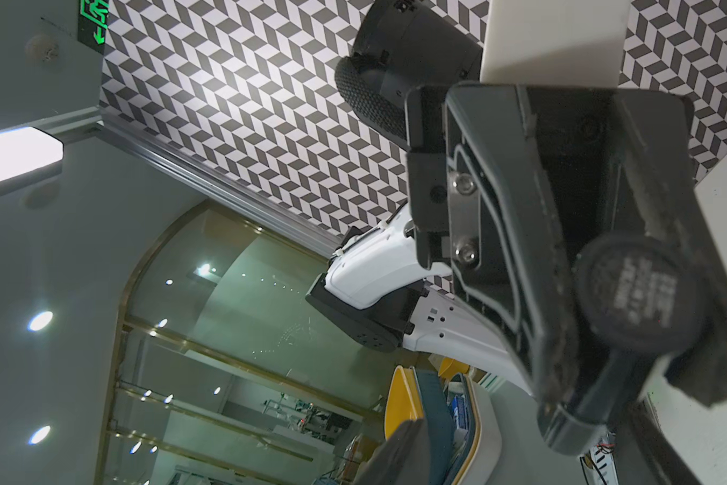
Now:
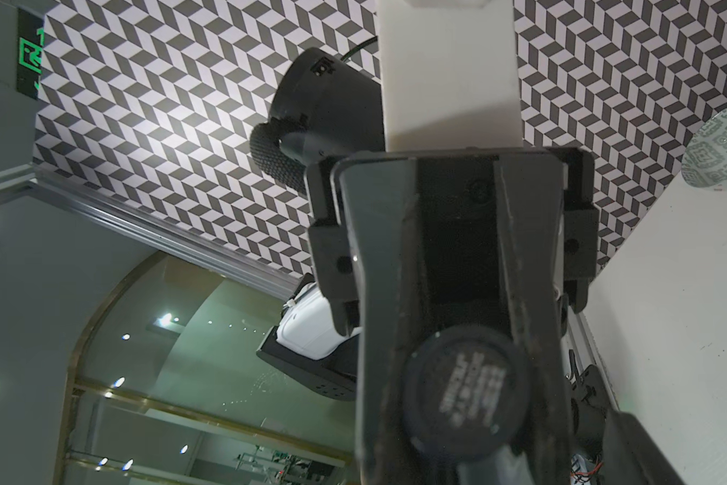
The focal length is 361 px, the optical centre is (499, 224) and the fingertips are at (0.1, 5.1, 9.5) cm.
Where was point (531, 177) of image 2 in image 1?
[653, 111]
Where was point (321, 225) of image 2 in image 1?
[419, 152]
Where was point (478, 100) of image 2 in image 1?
[583, 36]
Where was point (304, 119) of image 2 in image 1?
[386, 56]
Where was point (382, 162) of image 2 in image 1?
[493, 86]
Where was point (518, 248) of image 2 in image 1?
[658, 173]
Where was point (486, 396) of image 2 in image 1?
[659, 299]
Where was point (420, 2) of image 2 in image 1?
out of view
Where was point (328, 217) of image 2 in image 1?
[424, 144]
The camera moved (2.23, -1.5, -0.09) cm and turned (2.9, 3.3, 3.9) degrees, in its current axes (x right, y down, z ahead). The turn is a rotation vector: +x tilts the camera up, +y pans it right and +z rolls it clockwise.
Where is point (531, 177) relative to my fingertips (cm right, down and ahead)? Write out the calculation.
In image 1: (653, 111)
Lens distortion: small
Without the rotation = (653, 111) rotated by (-2.9, -3.3, -3.9) degrees = (620, 124)
Parallax in x = 620 - 531 = 89 px
Pixels from centre = 620 - 499 = 121 px
Depth = (focal length × move right - pixels from centre × move ahead) / parallax = (361 × 2.23 - 121 × (-0.09)) / 89 = (805.03 - (-10.89)) / 89 = 815.92 / 89 = 9.2 cm
Right of the camera = (x - centre x) × depth / focal length = (531 - 499) × 9.2 / 361 = 0.8 cm
Down from the camera = (y - centre y) × depth / focal length = (177 - 224) × 9.2 / 361 = -1.2 cm
Offset = (right, down, depth) - fingertips = (0.8, -1.2, 9.2) - (0.1, 5.1, 9.5) = (0.7, -6.3, -0.3) cm
Is that point where the fingertips would close? no
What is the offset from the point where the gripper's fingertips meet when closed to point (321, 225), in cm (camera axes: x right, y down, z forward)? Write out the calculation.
In image 1: (419, 152)
Lens distortion: small
Without the rotation = (419, 152) rotated by (-2.9, -3.3, -3.9) degrees = (394, 176)
Parallax in x = 394 - 321 = 73 px
Pixels from centre = 394 - 499 = -105 px
Depth = (focal length × move right - pixels from centre × move ahead) / parallax = (361 × 2.23 - (-105) × (-0.09)) / 73 = (805.03 - 9.45) / 73 = 795.58 / 73 = 10.9 cm
Right of the camera = (x - centre x) × depth / focal length = (321 - 499) × 10.9 / 361 = -5.4 cm
Down from the camera = (y - centre y) × depth / focal length = (225 - 224) × 10.9 / 361 = 0.0 cm
Offset = (right, down, depth) - fingertips = (-5.4, 0.0, 10.9) - (0.1, 5.1, 9.5) = (-5.5, -5.1, 1.4) cm
Is that point where the fingertips would close? no
